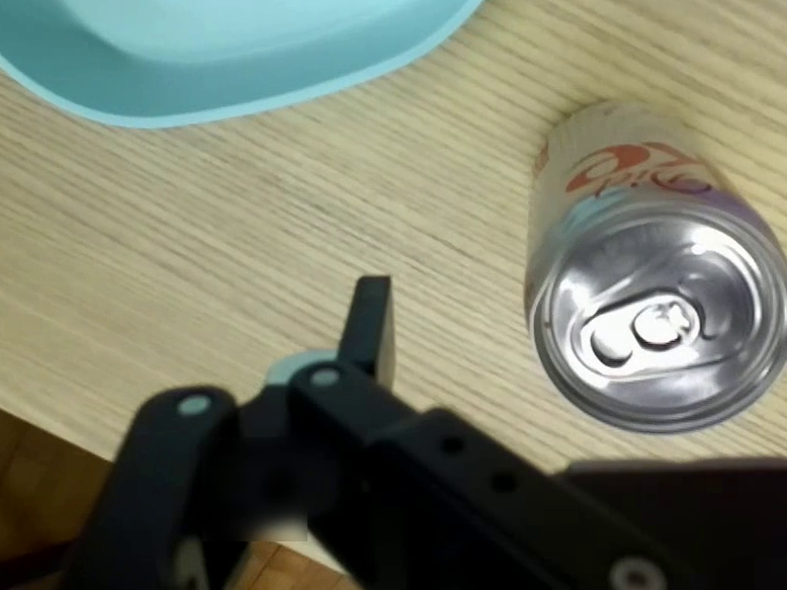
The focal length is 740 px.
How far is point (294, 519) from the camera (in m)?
0.12
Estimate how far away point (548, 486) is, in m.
0.08
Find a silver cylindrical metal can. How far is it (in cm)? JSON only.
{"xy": [661, 295], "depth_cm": 14.2}
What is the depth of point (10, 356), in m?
0.30
